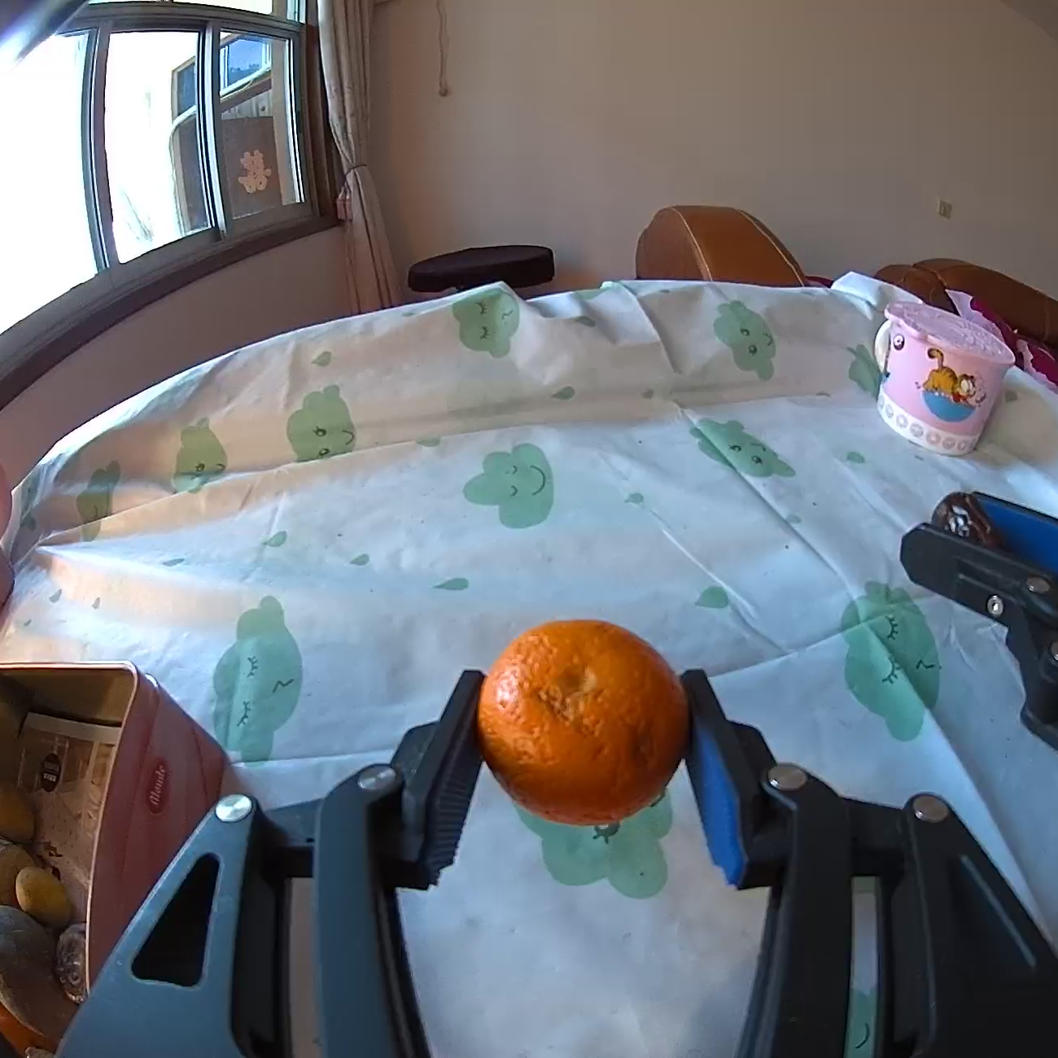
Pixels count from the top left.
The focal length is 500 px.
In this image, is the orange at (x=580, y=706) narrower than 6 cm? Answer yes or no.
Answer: Yes.
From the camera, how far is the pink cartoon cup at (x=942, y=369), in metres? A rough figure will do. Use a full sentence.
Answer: The distance between the lens and the pink cartoon cup at (x=942, y=369) is 0.24 m.
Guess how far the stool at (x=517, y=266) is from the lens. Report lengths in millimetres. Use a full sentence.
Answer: The stool at (x=517, y=266) lies at roughly 1647 mm from the camera.
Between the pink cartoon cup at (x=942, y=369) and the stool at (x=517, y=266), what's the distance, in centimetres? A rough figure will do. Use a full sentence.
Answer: distance from the pink cartoon cup at (x=942, y=369) to the stool at (x=517, y=266) is roughly 178 cm
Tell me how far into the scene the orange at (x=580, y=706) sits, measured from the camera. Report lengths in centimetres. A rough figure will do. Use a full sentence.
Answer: The orange at (x=580, y=706) lies at roughly 9 cm from the camera.
